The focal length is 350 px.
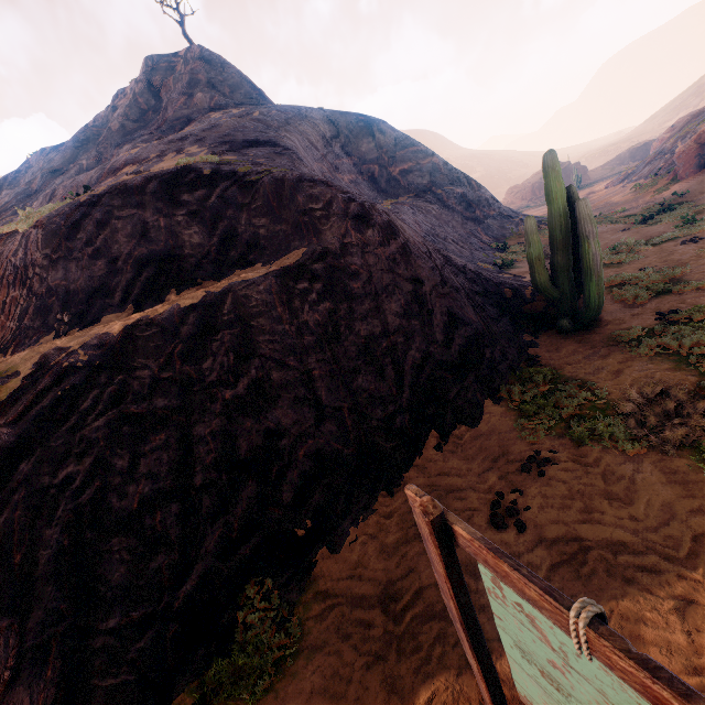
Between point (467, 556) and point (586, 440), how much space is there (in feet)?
8.20

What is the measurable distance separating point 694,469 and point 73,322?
33.4ft

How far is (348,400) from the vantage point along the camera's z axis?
618cm

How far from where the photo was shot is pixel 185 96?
77.9 ft

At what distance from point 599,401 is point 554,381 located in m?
1.18

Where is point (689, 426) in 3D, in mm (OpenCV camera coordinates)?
(4382, 968, 4590)

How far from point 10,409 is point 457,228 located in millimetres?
20344

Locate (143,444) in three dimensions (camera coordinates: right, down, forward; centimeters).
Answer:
(-273, 120, 461)

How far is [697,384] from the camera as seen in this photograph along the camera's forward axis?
5.32m

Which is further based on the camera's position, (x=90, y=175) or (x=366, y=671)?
(x=90, y=175)

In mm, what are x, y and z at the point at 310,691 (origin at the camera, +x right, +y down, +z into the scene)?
(-398, 3181, 3311)

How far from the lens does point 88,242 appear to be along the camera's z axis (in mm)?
7680

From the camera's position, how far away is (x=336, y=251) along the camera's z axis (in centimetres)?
720

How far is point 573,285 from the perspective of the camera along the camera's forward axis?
8359mm

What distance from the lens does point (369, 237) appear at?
24.6 feet

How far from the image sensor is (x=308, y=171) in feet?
44.4

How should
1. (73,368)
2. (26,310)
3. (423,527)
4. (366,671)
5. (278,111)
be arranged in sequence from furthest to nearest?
1. (278,111)
2. (26,310)
3. (73,368)
4. (366,671)
5. (423,527)

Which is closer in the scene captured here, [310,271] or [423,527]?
[423,527]

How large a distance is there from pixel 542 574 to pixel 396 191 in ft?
76.4

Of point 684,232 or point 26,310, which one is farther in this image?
point 684,232

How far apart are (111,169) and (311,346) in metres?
15.9

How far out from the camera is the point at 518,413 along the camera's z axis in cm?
625

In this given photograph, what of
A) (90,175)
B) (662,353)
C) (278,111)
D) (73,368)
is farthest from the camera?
(278,111)
